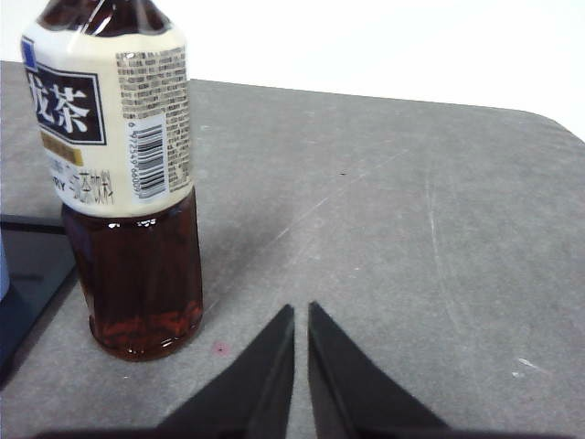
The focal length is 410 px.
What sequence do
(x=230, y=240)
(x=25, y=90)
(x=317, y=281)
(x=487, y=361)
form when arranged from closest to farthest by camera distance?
(x=487, y=361)
(x=317, y=281)
(x=230, y=240)
(x=25, y=90)

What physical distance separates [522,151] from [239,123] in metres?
0.381

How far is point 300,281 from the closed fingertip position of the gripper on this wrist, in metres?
0.180

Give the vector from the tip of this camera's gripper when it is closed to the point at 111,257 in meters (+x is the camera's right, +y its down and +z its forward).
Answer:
(-0.089, -0.011, 0.071)

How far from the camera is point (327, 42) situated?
64.1cm

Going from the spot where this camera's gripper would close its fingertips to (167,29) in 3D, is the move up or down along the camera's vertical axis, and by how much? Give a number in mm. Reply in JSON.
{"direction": "up", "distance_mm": 103}

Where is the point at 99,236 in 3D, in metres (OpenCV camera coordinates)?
(-0.090, 0.008, 0.187)

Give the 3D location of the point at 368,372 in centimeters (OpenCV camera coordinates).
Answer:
(1.4, 3.1, 8.2)

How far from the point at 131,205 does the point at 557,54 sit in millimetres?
719

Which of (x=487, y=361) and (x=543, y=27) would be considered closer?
(x=487, y=361)

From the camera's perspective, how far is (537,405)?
236 mm

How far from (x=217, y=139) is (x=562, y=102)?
1.922ft

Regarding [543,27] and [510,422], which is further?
[543,27]

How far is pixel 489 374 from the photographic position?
25.1cm

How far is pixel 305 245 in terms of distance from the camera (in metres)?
0.338

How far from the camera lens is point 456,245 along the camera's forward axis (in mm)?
360

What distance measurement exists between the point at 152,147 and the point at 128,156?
0.033 ft

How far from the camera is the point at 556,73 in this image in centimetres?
66.7

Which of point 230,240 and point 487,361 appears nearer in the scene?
point 487,361

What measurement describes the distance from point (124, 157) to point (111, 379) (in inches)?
5.08

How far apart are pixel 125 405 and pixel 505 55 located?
69.8 centimetres

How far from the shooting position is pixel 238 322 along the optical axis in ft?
0.870

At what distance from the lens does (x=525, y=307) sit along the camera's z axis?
11.95 inches

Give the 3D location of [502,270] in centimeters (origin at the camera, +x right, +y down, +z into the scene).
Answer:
(16.5, 4.3, 33.8)

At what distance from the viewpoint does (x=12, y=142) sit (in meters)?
0.430

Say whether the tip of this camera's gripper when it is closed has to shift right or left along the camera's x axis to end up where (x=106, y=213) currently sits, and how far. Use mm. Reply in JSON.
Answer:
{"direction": "left", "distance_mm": 84}

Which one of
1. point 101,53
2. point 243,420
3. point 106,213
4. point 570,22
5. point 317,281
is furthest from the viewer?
point 570,22
